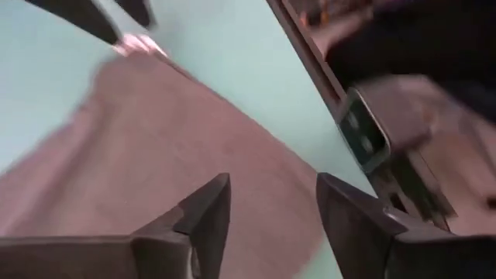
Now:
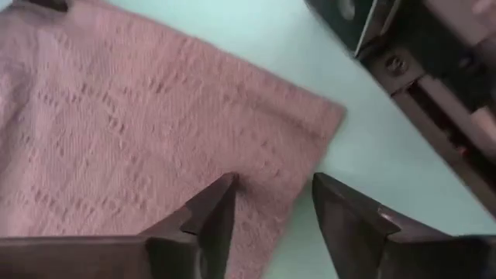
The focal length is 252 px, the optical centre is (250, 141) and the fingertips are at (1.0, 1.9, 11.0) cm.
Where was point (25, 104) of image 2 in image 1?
[106, 128]
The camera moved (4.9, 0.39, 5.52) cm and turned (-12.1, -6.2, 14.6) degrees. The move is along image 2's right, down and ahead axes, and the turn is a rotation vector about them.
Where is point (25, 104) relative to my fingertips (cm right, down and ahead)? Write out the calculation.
Same point in image 1: (106, 128)
Lens distortion: small
Without the rotation = (106, 128) rotated by (12.1, 6.2, -14.6) degrees = (133, 109)
Disparity in x = 133 - 25 = 108 px
Pixels from centre = 133 - 250 = -117 px
Depth = (focal length · move right - pixels from centre · move ahead) / disparity = (252 · 4.9 - (-117) · 5.52) / 108 = (1234.8 - (-645.84)) / 108 = 1880.64 / 108 = 17.4 cm
Right of the camera ≈ -15.8 cm
Down from the camera ≈ -2.6 cm
Offset = (right, down, depth) - fingertips = (-15.8, -2.6, 17.4) - (1.0, 1.9, 11.0) = (-16.8, -4.5, 6.4) cm
Between the fingers? no
